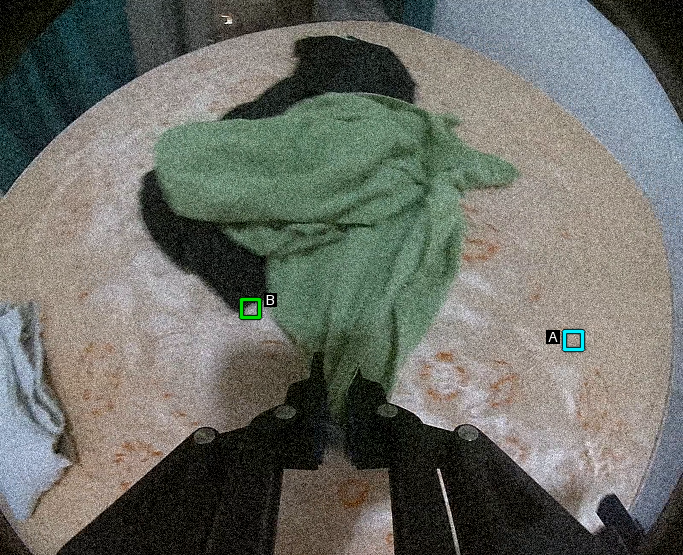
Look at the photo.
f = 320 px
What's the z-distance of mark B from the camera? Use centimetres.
Around 15.7 cm.
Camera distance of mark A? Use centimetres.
Around 16.5 cm.
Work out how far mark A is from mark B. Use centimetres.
Around 19.8 cm.
